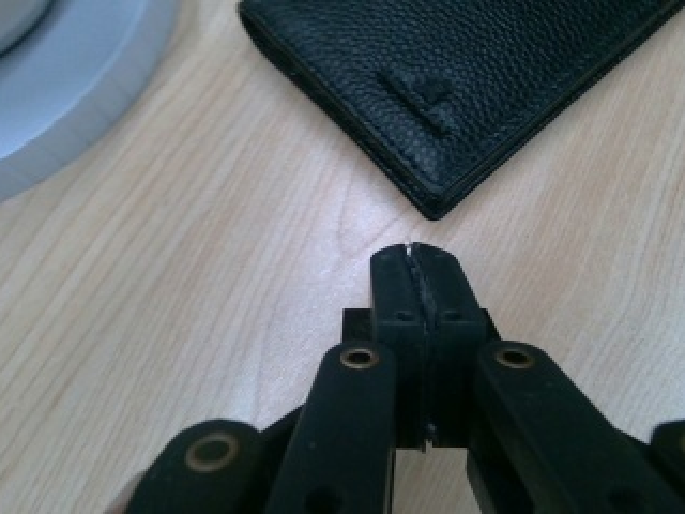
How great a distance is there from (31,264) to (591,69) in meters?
0.18

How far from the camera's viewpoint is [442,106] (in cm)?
13.1

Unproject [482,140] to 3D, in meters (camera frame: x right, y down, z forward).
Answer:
(0.039, -0.032, 0.127)

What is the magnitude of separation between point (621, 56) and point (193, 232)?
5.73 inches

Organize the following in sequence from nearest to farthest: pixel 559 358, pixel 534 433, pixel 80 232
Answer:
1. pixel 534 433
2. pixel 559 358
3. pixel 80 232

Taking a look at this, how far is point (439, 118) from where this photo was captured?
12.9 centimetres

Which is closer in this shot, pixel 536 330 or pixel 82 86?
pixel 536 330

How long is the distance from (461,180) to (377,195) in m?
0.03

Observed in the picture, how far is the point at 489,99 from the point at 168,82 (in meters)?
0.11

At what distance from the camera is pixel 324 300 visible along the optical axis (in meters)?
0.13

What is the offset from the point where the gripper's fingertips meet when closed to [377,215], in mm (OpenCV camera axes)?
(-4, -20, 27)

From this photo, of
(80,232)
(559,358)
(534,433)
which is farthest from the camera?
(80,232)

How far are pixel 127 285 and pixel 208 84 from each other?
7.2cm

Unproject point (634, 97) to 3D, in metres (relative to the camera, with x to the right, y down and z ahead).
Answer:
(0.094, -0.051, 0.144)

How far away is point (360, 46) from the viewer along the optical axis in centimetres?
13.8

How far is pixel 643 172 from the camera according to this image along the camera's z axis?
0.447 ft

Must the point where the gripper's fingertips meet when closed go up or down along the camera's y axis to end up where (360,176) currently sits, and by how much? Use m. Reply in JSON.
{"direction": "up", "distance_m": 0.032}

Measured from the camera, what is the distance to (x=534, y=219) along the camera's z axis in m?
0.14

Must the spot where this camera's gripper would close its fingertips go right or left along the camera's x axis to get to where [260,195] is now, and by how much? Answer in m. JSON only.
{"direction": "left", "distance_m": 0.040}

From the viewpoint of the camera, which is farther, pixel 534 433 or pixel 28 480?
pixel 28 480

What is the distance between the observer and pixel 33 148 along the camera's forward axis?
14.4 centimetres

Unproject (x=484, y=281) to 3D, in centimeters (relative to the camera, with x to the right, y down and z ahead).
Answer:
(4.1, 0.7, 13.1)

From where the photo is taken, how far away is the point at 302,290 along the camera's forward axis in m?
0.14

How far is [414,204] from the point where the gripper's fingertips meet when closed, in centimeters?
3.5

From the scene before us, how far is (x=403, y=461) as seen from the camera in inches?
4.69

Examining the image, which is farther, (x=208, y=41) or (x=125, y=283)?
(x=208, y=41)

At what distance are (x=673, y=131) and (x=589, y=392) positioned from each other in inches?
3.39
